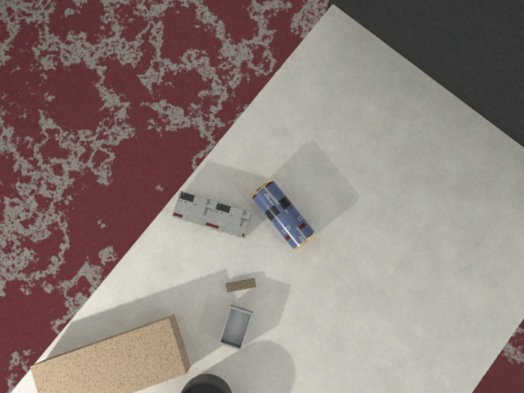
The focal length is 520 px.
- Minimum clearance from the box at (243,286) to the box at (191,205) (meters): 0.076
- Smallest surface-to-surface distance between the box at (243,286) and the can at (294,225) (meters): 0.091
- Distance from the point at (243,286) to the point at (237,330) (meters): 0.084
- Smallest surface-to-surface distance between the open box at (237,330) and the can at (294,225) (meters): 0.138
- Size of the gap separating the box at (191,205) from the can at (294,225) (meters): 0.018
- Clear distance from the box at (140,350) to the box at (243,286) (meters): 0.107
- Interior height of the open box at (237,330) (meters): 0.039
